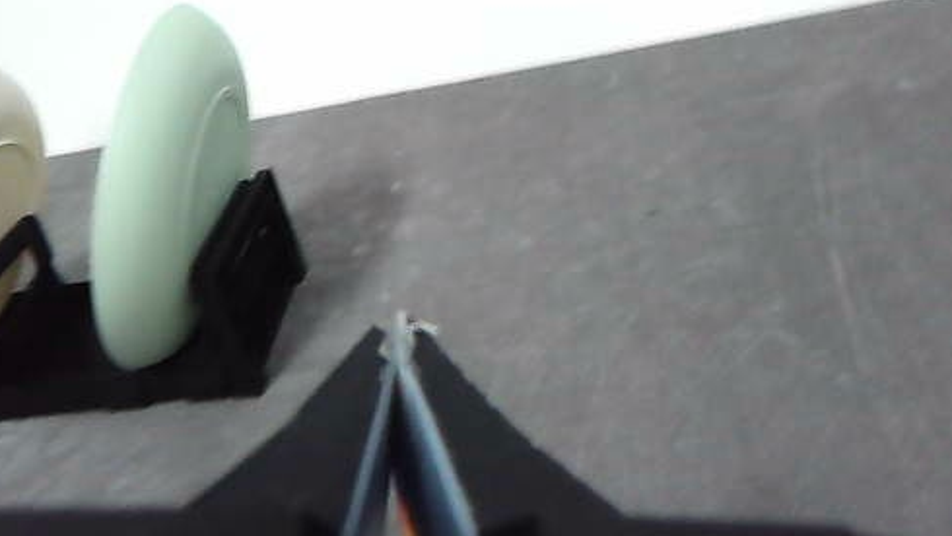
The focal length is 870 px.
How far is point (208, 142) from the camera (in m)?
0.442
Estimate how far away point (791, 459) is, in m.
0.350
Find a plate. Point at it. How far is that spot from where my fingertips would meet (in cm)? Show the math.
Where the fingertips would meet: at (405, 344), depth: about 13.4 cm
Plate: at (177, 158), depth: about 40.8 cm
Forward = object depth - fingertip depth = 40.8 - 13.4 = 27.4 cm
Right of the fingertips: about -10.6 cm
Down from the fingertips: about -3.4 cm
Straight-line distance = sqrt(forward^2 + right^2 + down^2) = sqrt(27.4^2 + (-10.6)^2 + (-3.4)^2) = 29.6 cm
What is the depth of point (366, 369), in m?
0.111
